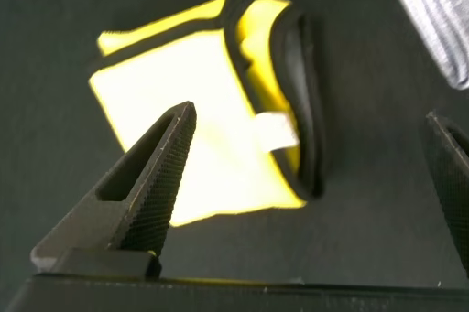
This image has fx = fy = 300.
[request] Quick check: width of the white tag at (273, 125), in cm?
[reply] 2.5 cm
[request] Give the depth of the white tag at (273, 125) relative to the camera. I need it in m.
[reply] 0.195 m
